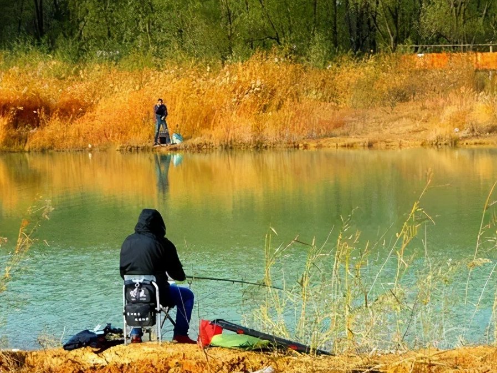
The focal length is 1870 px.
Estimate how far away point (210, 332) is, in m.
12.602
